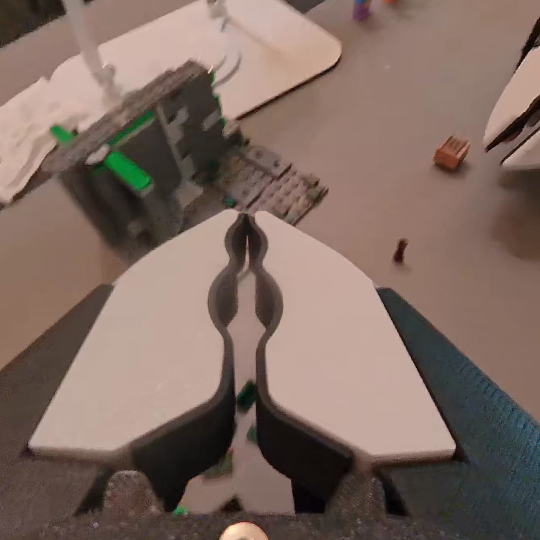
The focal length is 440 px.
1. Which is further off, the spot at pixel (284, 377) or the spot at pixel (96, 272)?
A. the spot at pixel (284, 377)
B. the spot at pixel (96, 272)
B.
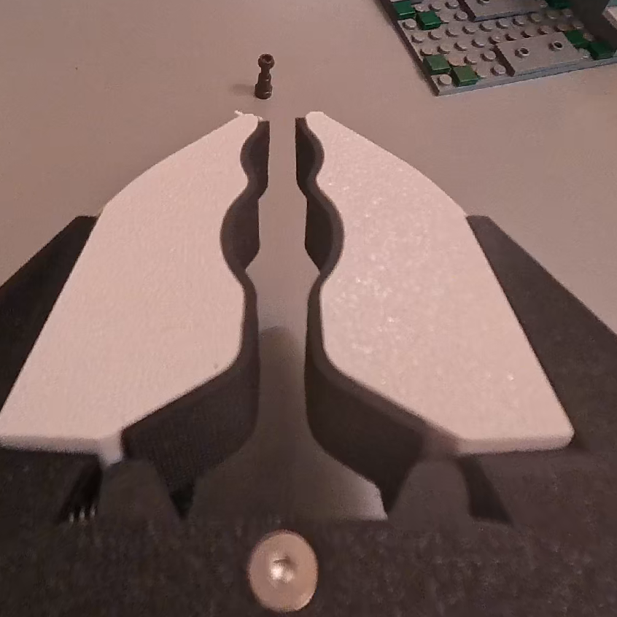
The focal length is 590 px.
2. Which is further off, the spot at pixel (227, 32) or the spot at pixel (392, 592)?
A. the spot at pixel (227, 32)
B. the spot at pixel (392, 592)
A.
